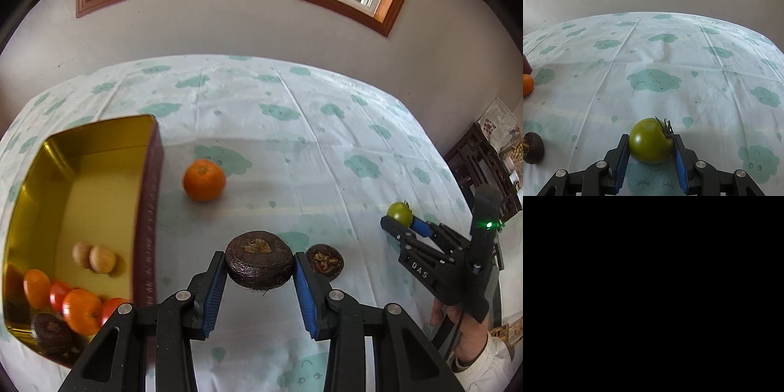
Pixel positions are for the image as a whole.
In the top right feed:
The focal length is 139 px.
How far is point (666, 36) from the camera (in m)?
0.278
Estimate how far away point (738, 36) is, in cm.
31.8
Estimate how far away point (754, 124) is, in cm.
13.6
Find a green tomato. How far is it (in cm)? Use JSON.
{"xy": [650, 141], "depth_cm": 9.7}
